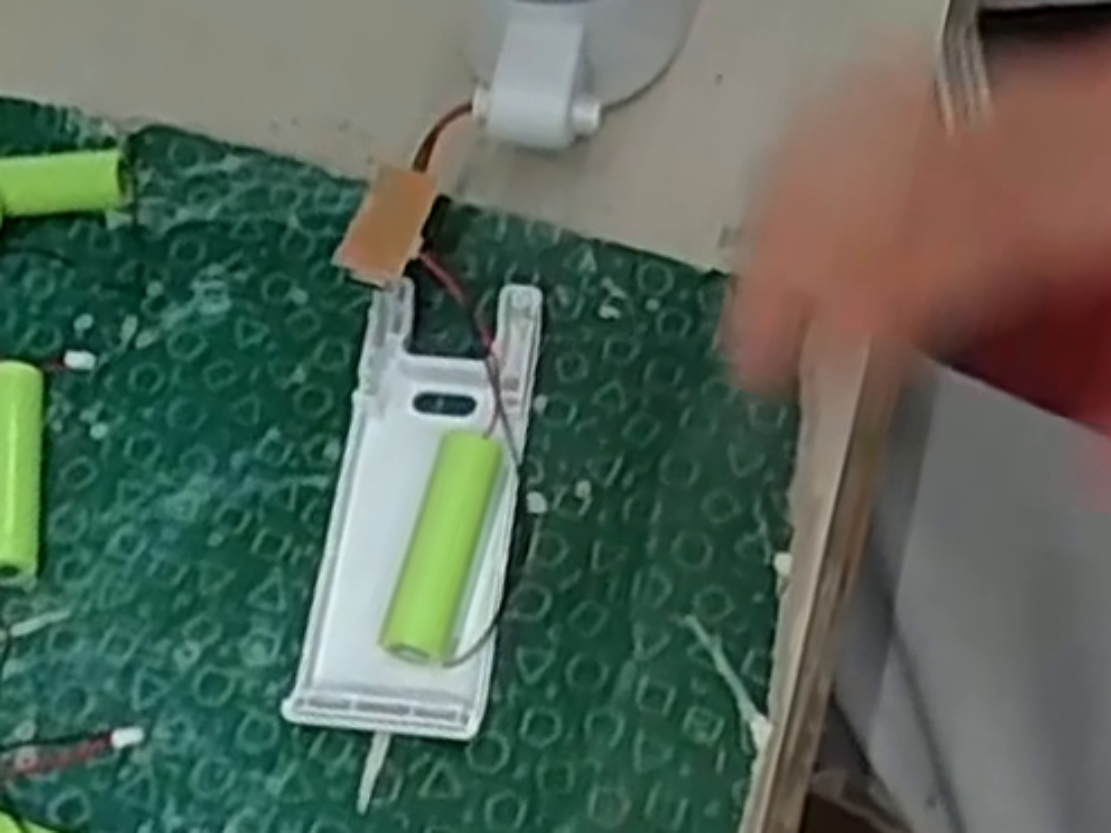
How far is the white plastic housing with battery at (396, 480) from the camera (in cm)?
33.7
